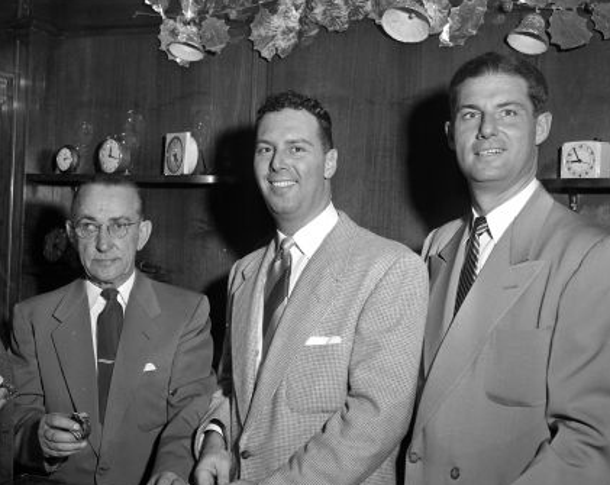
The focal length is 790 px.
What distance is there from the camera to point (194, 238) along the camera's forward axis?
3962 millimetres

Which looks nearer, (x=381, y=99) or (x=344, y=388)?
(x=344, y=388)

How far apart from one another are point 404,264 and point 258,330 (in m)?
0.47

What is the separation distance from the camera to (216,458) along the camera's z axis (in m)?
2.00

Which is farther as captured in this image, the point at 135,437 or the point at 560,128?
the point at 560,128

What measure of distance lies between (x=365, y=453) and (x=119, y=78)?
2.82 metres

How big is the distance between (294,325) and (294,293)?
0.34ft

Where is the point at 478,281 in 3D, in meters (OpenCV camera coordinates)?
(0.45, 0.10, 2.06)

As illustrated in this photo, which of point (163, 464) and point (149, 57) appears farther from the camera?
point (149, 57)

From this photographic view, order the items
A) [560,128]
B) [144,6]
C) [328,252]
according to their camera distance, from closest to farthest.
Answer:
[328,252] → [560,128] → [144,6]

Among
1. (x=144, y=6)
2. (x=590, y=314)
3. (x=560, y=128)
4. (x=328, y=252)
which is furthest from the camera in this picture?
(x=144, y=6)

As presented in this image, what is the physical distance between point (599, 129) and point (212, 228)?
1.83 meters

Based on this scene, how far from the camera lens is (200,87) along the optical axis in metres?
3.91

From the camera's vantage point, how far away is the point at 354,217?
3621 millimetres

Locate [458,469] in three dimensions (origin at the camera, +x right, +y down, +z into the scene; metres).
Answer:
(0.39, 0.57, 1.97)

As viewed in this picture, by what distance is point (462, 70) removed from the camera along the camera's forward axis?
228 centimetres

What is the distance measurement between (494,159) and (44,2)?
9.11 feet

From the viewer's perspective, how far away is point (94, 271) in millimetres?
2530

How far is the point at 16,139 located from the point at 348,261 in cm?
248

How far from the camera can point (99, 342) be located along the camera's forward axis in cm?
248

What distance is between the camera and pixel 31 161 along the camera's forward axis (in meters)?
3.99

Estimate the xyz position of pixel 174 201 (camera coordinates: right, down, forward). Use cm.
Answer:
(-66, -20, 401)

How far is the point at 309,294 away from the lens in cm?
209
